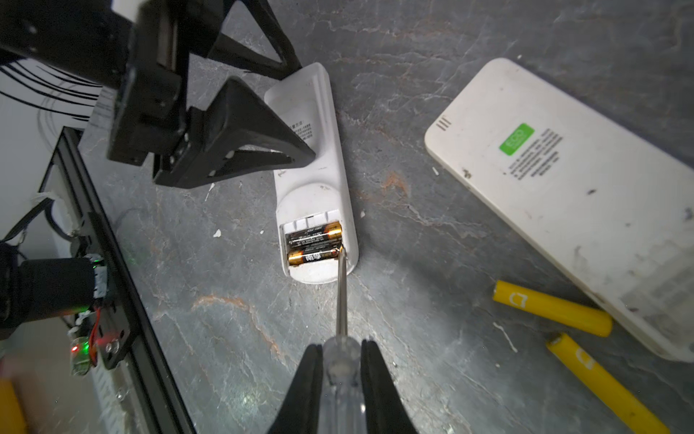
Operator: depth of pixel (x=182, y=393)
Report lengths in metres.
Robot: 0.233 metres
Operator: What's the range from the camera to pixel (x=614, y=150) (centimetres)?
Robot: 10.2 centimetres
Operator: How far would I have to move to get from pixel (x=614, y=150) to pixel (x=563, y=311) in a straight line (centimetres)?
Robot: 6.8 centimetres
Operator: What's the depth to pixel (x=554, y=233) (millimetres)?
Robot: 108 millimetres
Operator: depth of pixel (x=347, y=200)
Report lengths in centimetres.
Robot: 16.4 centimetres
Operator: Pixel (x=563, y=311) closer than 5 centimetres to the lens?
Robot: No
